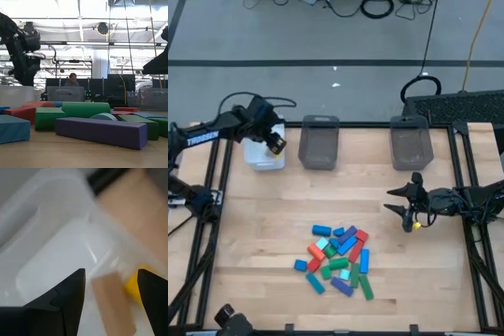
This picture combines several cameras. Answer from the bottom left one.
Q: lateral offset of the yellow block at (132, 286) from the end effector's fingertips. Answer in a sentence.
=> Compared with the fingertips, the yellow block at (132, 286) sits off to the side by 2.4 cm right.
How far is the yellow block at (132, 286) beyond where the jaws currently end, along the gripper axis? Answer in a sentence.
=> Along the tool axis, the yellow block at (132, 286) sits beyond the tool tip by 3.4 cm.
